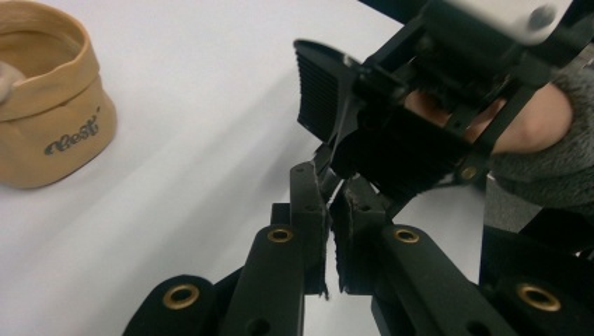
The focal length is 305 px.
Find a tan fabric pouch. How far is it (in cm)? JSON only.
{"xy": [48, 106], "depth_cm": 15.9}
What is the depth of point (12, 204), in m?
0.185
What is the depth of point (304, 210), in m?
0.082
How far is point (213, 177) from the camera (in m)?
0.234
